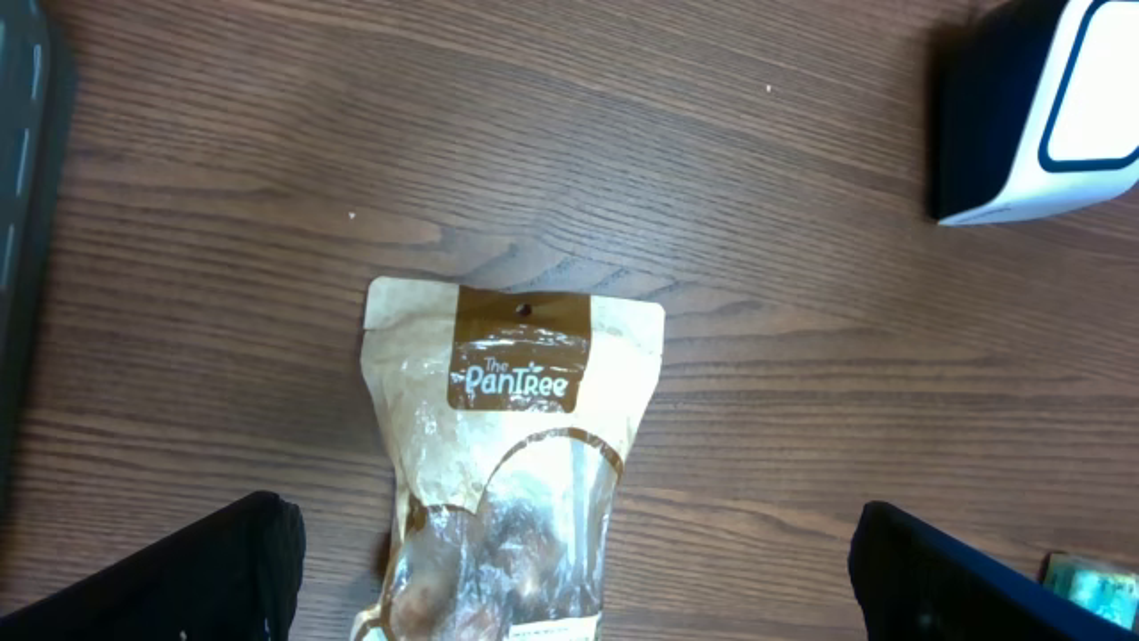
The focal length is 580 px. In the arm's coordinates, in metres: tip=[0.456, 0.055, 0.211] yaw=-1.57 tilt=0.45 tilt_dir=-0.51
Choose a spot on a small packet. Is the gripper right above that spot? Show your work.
Small packet: pixel (511, 374)
Going straight down, the gripper lands at: (478, 365)
Error right in the image ~ 0.017 m
Error up in the image ~ -0.005 m
Image right, in the arm's axes = (cos(yaw), sin(yaw)) = (cos(-1.57), sin(-1.57)) = (0.001, -1.000)
Image up, in the arm's axes = (-sin(yaw), cos(yaw)) = (1.000, 0.001)
Move = error right * image right + error up * image up = 0.017 * (0.001, -1.000) + (-0.005) * (1.000, 0.001) = (-0.005, -0.017) m
Goal = tip + move = (0.456, 0.055) + (-0.005, -0.017) = (0.451, 0.038) m
Length of the move = sqrt((-0.005)**2 + (-0.017)**2) = 0.018 m
Lined up (within 0.02 m)? 0.018 < 0.02, so yes
